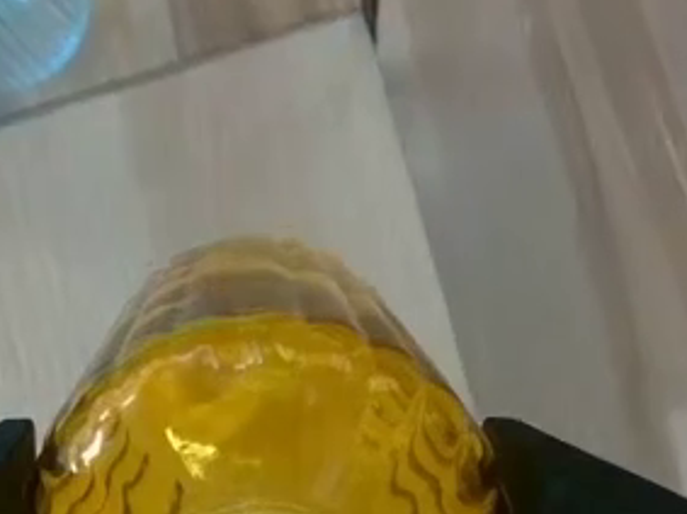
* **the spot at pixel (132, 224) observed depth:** 216 mm.
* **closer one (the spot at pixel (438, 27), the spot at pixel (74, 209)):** The spot at pixel (74, 209).
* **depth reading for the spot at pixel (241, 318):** 96 mm.
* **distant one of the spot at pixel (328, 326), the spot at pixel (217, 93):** The spot at pixel (217, 93).
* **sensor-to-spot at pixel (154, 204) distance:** 217 mm.
